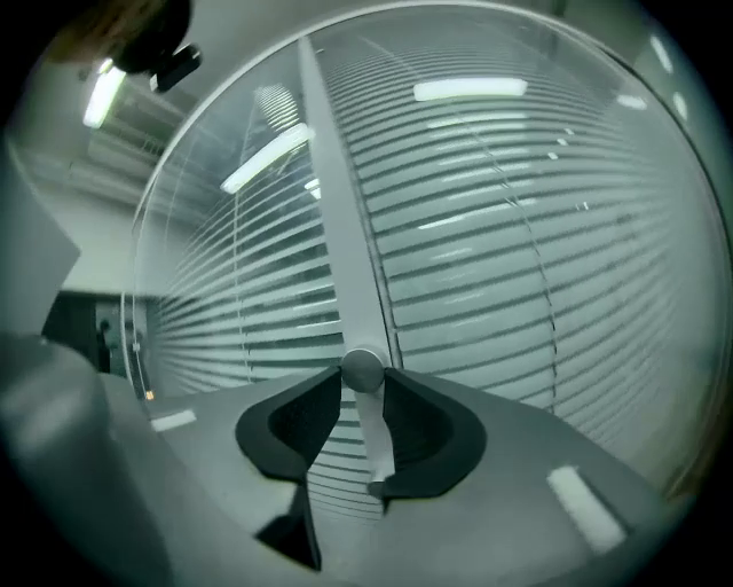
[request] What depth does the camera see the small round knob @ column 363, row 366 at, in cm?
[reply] Roughly 10.6 centimeters
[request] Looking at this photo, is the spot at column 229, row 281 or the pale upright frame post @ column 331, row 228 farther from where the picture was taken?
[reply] The spot at column 229, row 281
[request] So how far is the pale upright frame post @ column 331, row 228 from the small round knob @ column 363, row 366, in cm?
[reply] Roughly 10.7 centimeters
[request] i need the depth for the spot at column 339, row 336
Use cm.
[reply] Roughly 16.2 centimeters
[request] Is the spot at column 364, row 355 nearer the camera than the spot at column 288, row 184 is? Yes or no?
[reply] Yes
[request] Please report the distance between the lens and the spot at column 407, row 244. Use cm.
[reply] Roughly 14.9 centimeters
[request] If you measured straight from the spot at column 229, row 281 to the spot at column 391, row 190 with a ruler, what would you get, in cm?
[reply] Roughly 25.1 centimeters
